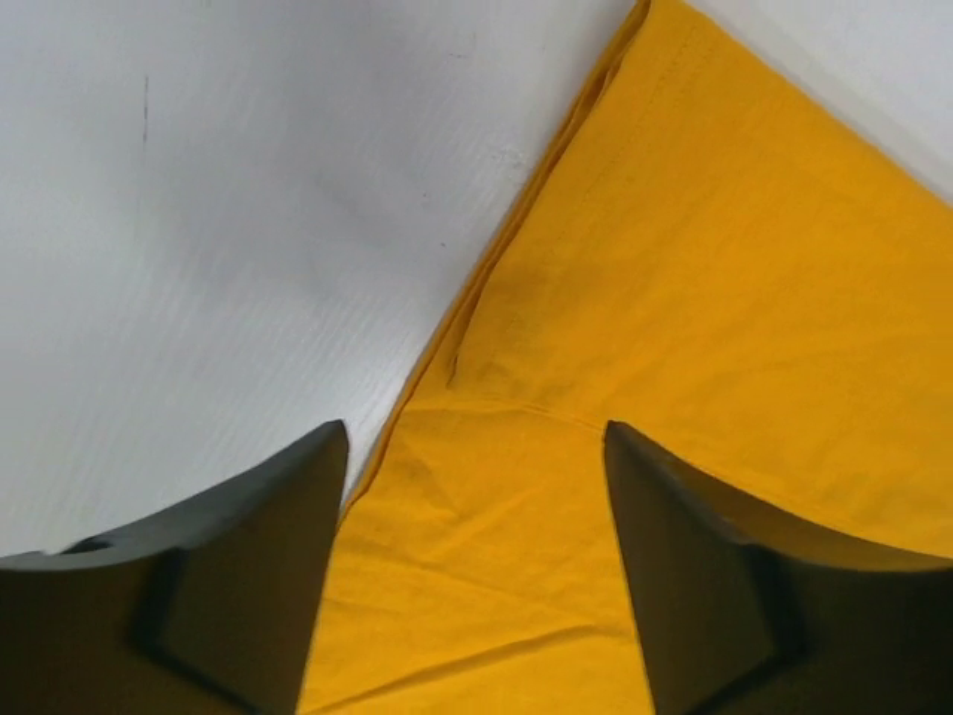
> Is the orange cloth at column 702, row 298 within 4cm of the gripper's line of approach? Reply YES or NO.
NO.
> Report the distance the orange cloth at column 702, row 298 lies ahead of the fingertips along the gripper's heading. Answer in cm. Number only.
5.9
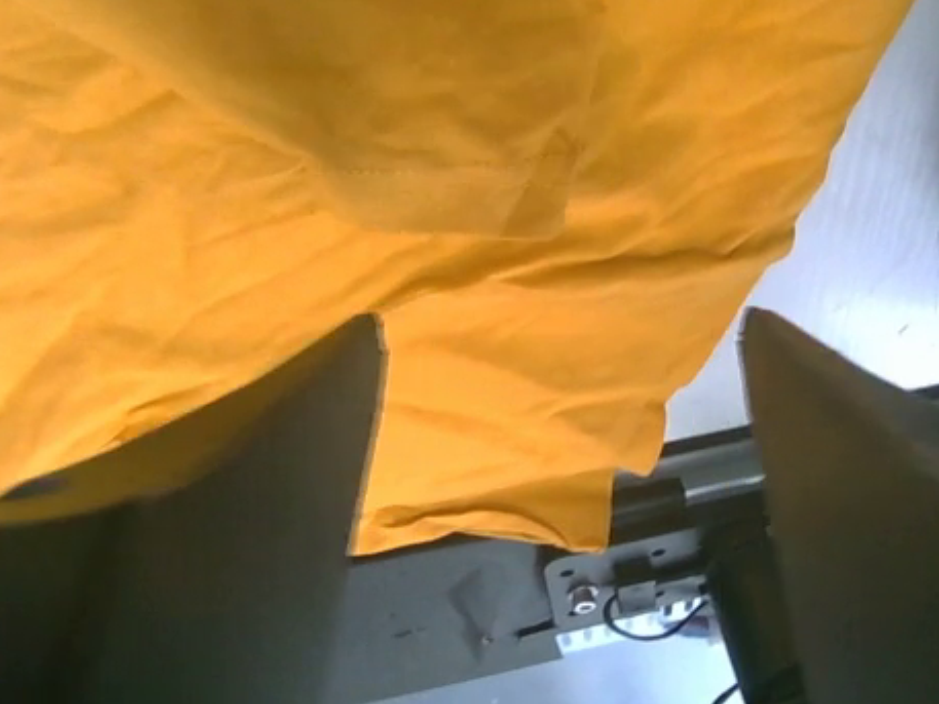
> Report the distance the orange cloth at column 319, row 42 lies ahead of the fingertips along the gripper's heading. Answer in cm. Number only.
6.0
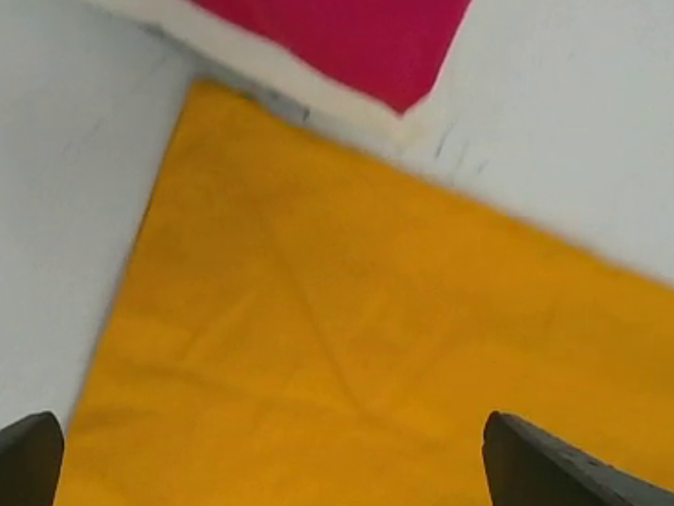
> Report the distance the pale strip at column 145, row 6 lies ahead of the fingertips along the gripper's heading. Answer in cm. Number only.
16.5
